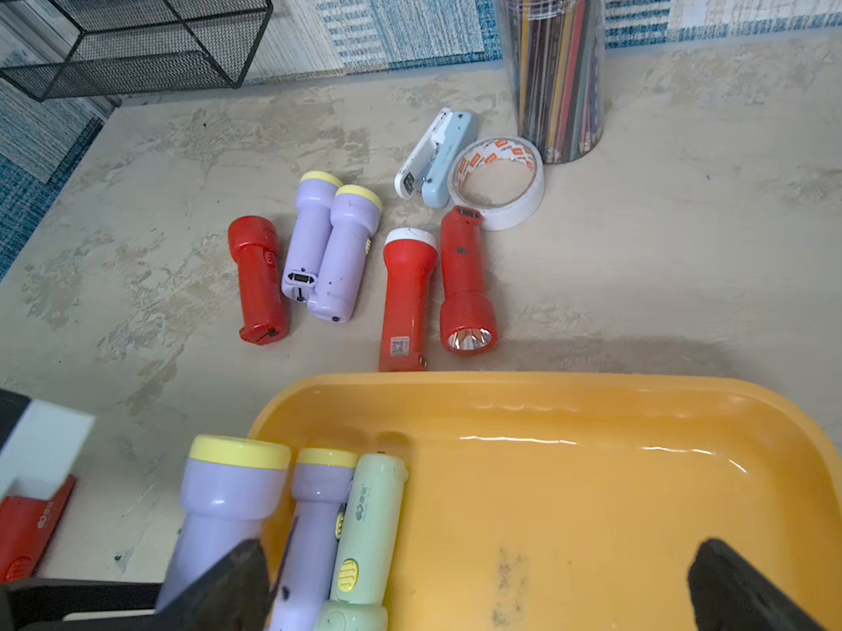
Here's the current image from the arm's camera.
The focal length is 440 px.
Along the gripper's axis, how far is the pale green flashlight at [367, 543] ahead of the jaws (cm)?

~13.4 cm

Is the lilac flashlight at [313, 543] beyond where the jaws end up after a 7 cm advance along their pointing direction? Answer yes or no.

yes

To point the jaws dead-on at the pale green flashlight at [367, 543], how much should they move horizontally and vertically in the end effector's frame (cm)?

7.6 cm left, then 16.2 cm down

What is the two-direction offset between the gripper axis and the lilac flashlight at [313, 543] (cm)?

11.6 cm left, then 17.1 cm down

